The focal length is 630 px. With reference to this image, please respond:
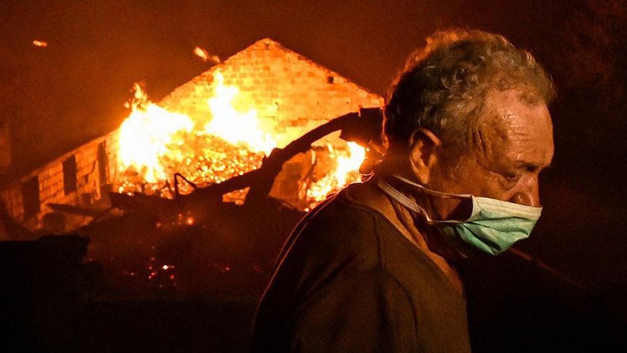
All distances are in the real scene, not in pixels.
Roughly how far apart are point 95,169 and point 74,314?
48.4 ft

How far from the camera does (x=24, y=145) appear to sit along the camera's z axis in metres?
25.3

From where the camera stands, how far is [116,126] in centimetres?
2175

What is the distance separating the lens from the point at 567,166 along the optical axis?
1885cm

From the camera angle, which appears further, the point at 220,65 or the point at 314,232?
the point at 220,65

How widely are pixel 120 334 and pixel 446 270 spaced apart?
338 cm

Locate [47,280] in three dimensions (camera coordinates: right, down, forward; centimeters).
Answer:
(-209, 82, 471)

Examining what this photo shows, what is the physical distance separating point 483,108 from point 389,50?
84.0ft

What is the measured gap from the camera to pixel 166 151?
18.6 m

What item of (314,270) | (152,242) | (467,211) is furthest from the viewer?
(152,242)

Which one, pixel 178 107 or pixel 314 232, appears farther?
pixel 178 107

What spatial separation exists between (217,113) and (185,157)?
2799mm

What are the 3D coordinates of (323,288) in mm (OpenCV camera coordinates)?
(25, 303, 1689)

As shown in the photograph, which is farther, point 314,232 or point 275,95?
point 275,95

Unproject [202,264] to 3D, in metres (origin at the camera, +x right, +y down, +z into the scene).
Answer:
(-1.57, 1.24, 8.70)

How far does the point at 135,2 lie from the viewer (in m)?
32.4

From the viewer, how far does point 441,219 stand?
2.15m

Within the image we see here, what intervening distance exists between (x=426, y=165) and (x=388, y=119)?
246 millimetres

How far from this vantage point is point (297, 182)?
15.4 meters

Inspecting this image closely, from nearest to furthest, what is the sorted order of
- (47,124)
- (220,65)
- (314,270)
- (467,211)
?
(314,270) → (467,211) → (220,65) → (47,124)

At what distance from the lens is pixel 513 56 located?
84.2 inches

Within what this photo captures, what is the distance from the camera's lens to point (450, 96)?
6.69 feet

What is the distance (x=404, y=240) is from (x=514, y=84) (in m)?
0.62
